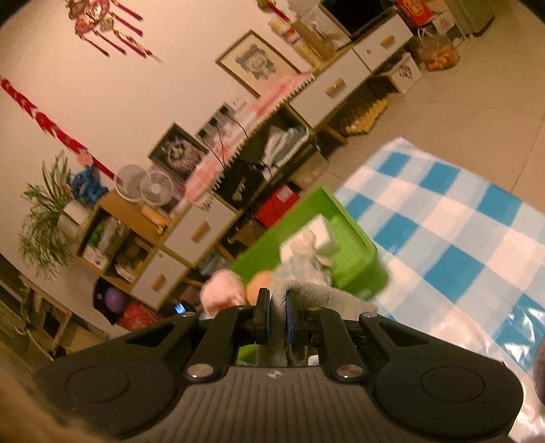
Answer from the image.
<question>Is the spot at pixel (334,210) or the blue checked cloth @ (459,238) the nearer one?</question>
<answer>The blue checked cloth @ (459,238).</answer>
<question>Estimate the distance that separates the pink plush @ (221,290) and the green bin @ (347,252).</question>
<answer>About 7.6 in.</answer>
<question>What's the distance to the pink plush @ (221,290) from the camera position?</question>
<answer>About 13.7 in.</answer>
<question>Give me the depth of the white block @ (324,234).</question>
<answer>About 15.2 in.</answer>
